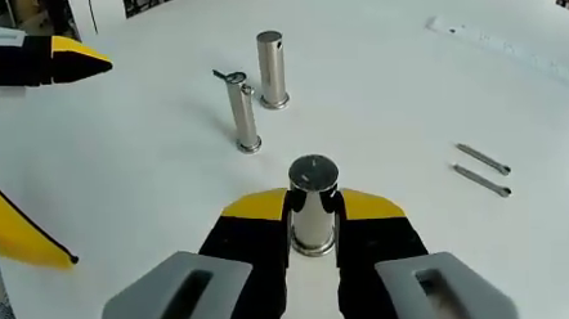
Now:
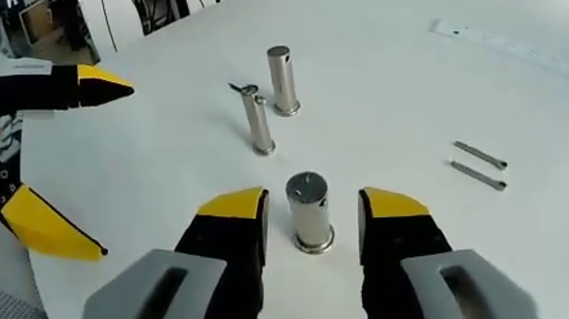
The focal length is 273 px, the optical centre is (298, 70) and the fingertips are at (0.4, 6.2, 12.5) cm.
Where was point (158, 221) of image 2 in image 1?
[133, 225]
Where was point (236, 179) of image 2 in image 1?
[218, 180]
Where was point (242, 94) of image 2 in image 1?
[228, 82]
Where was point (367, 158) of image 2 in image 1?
[362, 156]
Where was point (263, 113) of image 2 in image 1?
[249, 105]
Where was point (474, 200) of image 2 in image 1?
[478, 207]
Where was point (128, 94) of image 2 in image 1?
[105, 70]
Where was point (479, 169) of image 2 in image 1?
[483, 173]
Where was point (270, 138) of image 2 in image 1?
[256, 133]
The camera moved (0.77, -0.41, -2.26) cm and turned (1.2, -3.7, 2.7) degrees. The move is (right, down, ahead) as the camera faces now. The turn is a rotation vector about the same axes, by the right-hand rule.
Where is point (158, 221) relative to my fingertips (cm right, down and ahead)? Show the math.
Same point in image 1: (133, 225)
Lens distortion: too large to triangulate
Estimated depth ~ 16.1 cm
Right of the camera ~ -10.4 cm
Down from the camera ~ 11.3 cm
From the fingertips = (right, down, depth) - fingertips = (-10.4, 11.3, 16.1) - (0.4, 6.2, 12.5) = (-10.8, 5.1, 3.6) cm
Between the fingers? no
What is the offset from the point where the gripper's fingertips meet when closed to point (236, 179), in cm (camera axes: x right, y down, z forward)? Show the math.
Same point in image 1: (218, 180)
Lens distortion: too large to triangulate
Estimated depth ~ 19.5 cm
Right of the camera ~ -4.8 cm
Down from the camera ~ 8.4 cm
From the fingertips = (right, down, depth) - fingertips = (-4.8, 8.4, 19.5) - (0.4, 6.2, 12.5) = (-5.2, 2.2, 7.0) cm
Between the fingers? no
